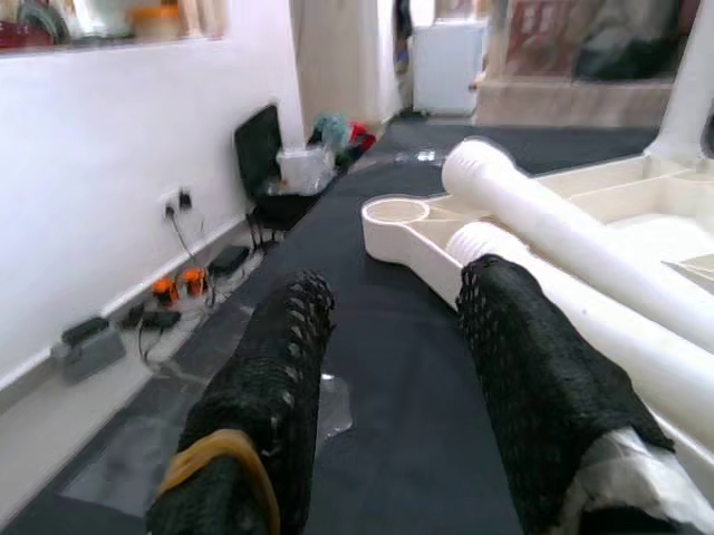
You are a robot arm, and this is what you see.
range to the surface at (391,416): 21.4 centimetres.
point-to-point distance the surface at (533,86)–the legs seen at (579,262): 93.9 centimetres.
nearer the camera, the surface at (443,290) or the surface at (657,399): The surface at (657,399).
more distant: the surface at (587,124) or the legs seen at (579,262): The surface at (587,124).
the surface at (597,202) distance to camera: 36.6 centimetres.
